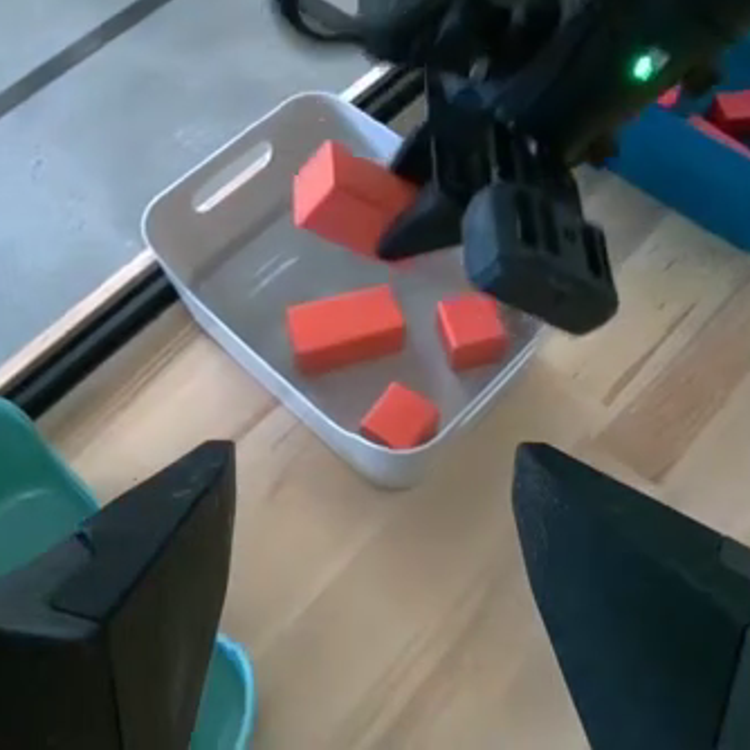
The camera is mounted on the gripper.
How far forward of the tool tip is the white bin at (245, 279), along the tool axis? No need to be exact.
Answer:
Roughly 33 centimetres
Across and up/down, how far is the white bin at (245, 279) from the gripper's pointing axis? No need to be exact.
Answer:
Left: 6 centimetres, then down: 5 centimetres
